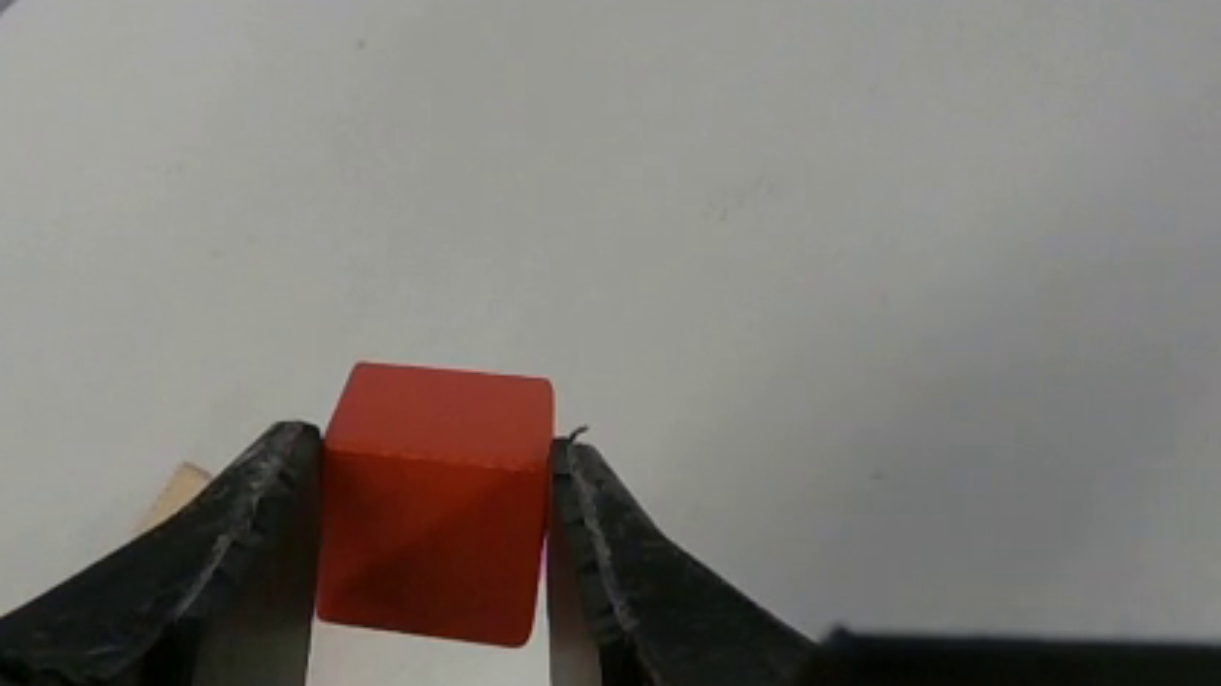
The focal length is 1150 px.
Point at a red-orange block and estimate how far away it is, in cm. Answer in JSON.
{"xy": [437, 457], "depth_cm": 14.5}
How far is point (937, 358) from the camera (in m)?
0.402
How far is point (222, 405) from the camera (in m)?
0.443
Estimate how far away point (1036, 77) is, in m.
0.425
